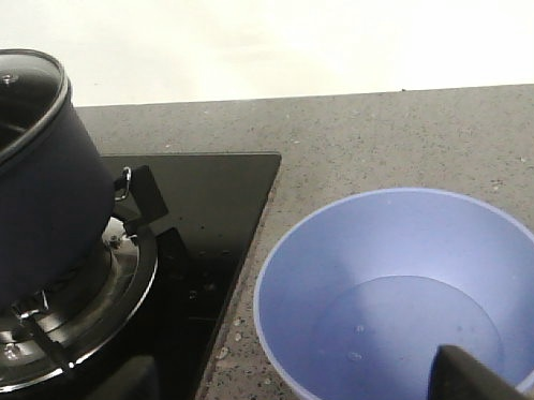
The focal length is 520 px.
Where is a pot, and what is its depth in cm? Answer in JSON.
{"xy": [13, 205], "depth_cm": 27.3}
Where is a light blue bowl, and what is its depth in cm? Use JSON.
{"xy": [410, 311], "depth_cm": 32.1}
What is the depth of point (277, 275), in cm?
29.6
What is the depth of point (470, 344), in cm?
29.1
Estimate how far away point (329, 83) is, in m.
0.54
